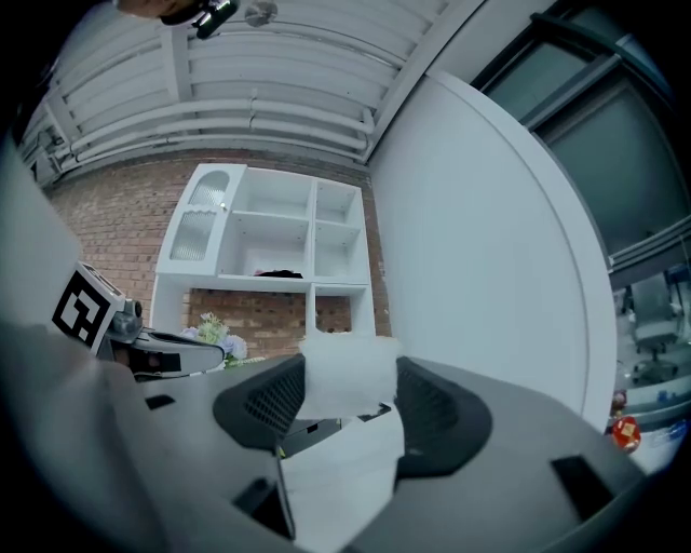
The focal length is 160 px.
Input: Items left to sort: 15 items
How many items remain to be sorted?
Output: 15 items.
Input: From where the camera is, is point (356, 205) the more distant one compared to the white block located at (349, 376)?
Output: Yes.
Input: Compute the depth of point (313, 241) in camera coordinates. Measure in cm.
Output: It's 75.8 centimeters away.
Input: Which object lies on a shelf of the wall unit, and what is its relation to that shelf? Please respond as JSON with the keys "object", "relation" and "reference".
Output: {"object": "dark item", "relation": "on", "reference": "shelf of the white wall unit"}
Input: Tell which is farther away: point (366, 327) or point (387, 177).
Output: Point (387, 177) is more distant.
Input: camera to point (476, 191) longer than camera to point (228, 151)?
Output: No.
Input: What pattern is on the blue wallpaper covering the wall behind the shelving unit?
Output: No wallpaper; it is brown brick.
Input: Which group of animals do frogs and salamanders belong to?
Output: Frogs and salamanders are amphibians.
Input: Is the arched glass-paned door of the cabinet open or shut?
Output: Shut.
